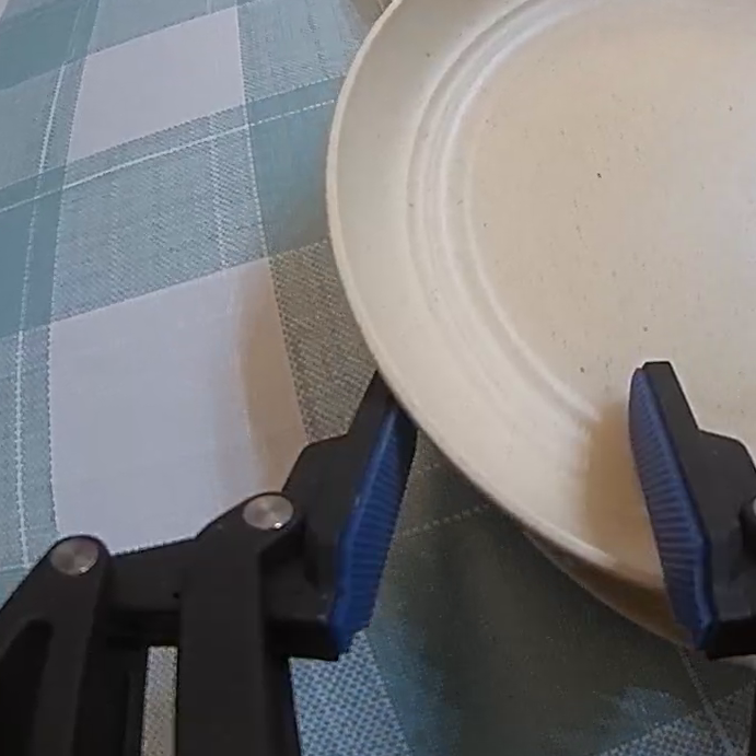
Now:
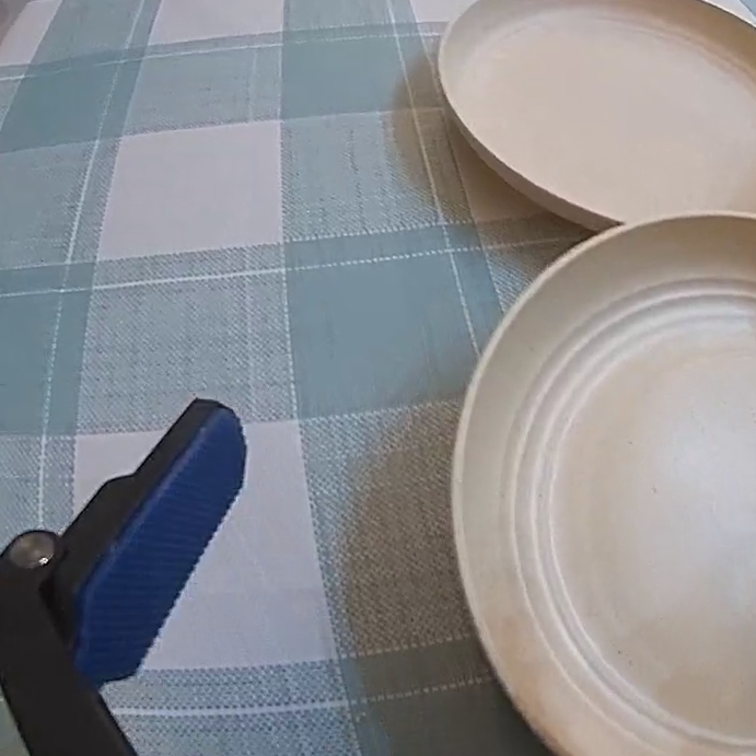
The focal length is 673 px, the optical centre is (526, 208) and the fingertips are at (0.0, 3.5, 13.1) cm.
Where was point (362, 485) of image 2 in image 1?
[338, 308]
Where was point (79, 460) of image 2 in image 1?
[54, 345]
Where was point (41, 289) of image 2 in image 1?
[16, 202]
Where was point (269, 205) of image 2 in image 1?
[232, 76]
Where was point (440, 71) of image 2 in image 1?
out of view
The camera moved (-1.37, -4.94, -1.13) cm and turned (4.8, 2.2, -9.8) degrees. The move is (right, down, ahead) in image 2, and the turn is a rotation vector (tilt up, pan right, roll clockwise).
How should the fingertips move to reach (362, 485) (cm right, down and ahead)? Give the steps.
In image 1: (338, 308)
Lens distortion: too large to triangulate
Depth by eye ≈ 18.1 cm
Right of the camera ≈ -4.8 cm
Down from the camera ≈ 8.1 cm
Offset = (right, down, depth) - fingertips = (-4.8, 8.1, 18.1) - (0.0, 3.5, 13.1) = (-4.8, 4.6, 5.0) cm
Between the fingers? no
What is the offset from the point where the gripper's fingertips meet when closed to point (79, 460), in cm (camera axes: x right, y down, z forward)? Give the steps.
In image 1: (54, 345)
Lens distortion: too large to triangulate
Depth by eye ≈ 16.5 cm
Right of the camera ≈ -14.0 cm
Down from the camera ≈ 7.9 cm
Offset = (right, down, depth) - fingertips = (-14.0, 7.9, 16.5) - (0.0, 3.5, 13.1) = (-14.0, 4.4, 3.4) cm
Between the fingers? no
